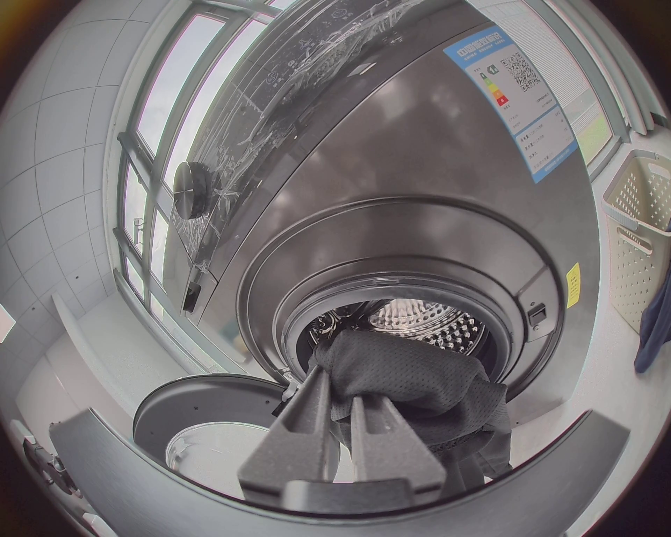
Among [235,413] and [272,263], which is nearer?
[272,263]

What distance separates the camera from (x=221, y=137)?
11.9 centimetres

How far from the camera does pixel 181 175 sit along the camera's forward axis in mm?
134

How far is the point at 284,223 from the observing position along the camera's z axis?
0.148 metres

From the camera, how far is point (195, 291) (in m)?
0.239

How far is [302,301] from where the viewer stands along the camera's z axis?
0.648ft

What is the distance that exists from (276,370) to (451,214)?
14.44 inches

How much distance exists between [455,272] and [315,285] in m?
0.133

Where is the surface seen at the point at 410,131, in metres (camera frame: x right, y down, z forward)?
(0.047, -0.086, 0.093)

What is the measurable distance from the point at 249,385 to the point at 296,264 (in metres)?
0.255

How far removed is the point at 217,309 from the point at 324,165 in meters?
0.258

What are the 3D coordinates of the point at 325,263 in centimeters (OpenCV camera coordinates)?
(-1.0, -0.4, 16.8)

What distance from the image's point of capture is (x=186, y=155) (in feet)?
0.464

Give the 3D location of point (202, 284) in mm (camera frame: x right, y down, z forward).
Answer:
(-189, 22, 222)

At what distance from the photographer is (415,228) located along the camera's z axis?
0.128 meters

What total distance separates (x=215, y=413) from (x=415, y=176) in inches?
16.68

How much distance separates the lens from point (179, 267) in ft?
0.714

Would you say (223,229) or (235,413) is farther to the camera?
(235,413)

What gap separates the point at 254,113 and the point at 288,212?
82 millimetres

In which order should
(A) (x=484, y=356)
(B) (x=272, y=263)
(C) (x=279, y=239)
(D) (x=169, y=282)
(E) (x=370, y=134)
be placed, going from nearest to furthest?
(E) (x=370, y=134) → (C) (x=279, y=239) → (B) (x=272, y=263) → (A) (x=484, y=356) → (D) (x=169, y=282)

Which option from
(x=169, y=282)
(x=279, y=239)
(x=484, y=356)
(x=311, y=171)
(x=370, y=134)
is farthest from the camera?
(x=169, y=282)

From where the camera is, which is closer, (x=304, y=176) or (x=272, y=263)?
(x=304, y=176)

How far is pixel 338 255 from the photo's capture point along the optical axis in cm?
15.9
